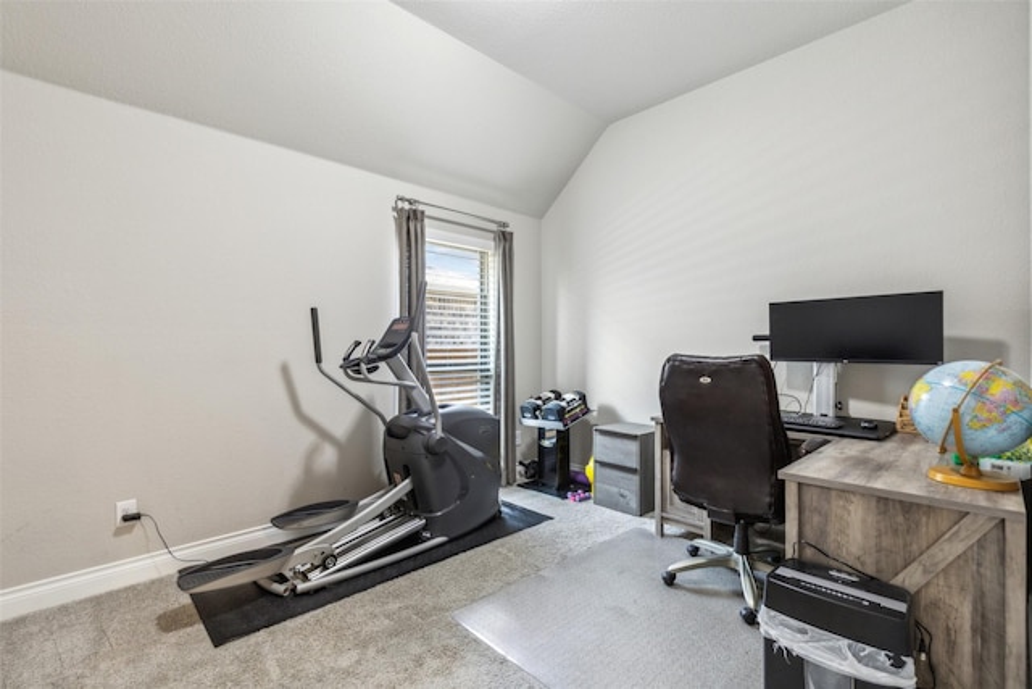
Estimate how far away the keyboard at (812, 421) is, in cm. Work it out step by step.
Edges: (781, 416), (843, 424)
Real span ≈ 32.5 cm
Apparent span = √((843 − 781)² + (424 − 416)²) = 63 px
Focal length ≈ 470 px
Distance from the camera = focal length × real span / apparent span = 470 × 32.5 / 63 = 242.5 cm
